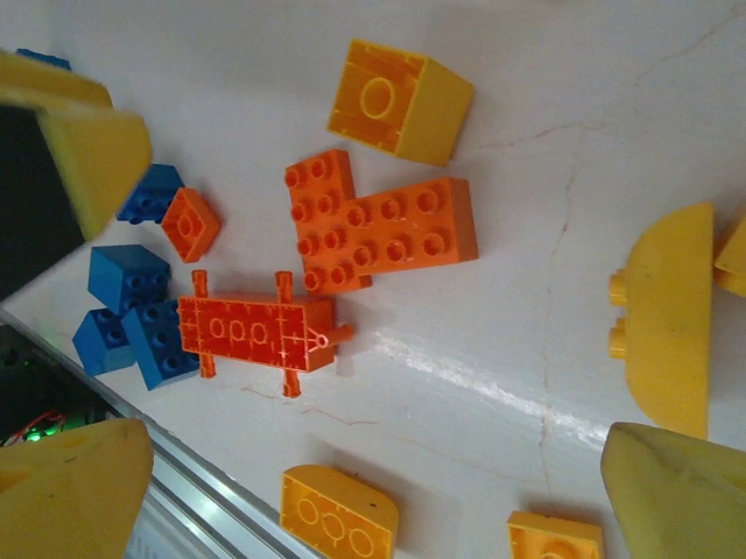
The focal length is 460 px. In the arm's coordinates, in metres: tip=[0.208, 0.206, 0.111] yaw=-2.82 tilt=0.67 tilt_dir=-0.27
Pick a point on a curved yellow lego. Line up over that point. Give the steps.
Curved yellow lego: pixel (664, 285)
Going straight down, the gripper lands at: (516, 343)
Error right in the picture ≈ 0.048 m
Error up in the picture ≈ 0.029 m
Picture right, in the arm's axes = (cos(yaw), sin(yaw)) = (cos(-2.82), sin(-2.82)) = (-0.949, -0.316)
Picture up, in the arm's axes = (-sin(yaw), cos(yaw)) = (0.316, -0.949)
Move = error right * picture right + error up * picture up = 0.048 * (-0.949, -0.316) + 0.029 * (0.316, -0.949) = (-0.036, -0.043) m
Target = tip + move = (0.208, 0.206) + (-0.036, -0.043) = (0.172, 0.163) m
Distance to move = sqrt((-0.036)^2 + (-0.043)^2) = 0.056 m
Lined up before moving (within 0.02 m)? 0.056 >= 0.02, so no
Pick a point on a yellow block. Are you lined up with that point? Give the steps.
Yellow block: pixel (400, 104)
Going straight down, the gripper lands at: (516, 343)
Error right in the picture ≈ -0.029 m
Error up in the picture ≈ 0.083 m
Picture right, in the arm's axes = (cos(yaw), sin(yaw)) = (cos(-2.82), sin(-2.82)) = (-0.949, -0.316)
Picture up, in the arm's axes = (-sin(yaw), cos(yaw)) = (0.316, -0.949)
Move = error right * picture right + error up * picture up = -0.029 * (-0.949, -0.316) + 0.083 * (0.316, -0.949) = (0.054, -0.070) m
Target = tip + move = (0.208, 0.206) + (0.054, -0.070) = (0.262, 0.136) m
Distance to move = sqrt(0.054^2 + (-0.070)^2) = 0.088 m
Lined up (within 0.02 m)? 0.088 >= 0.02, so no
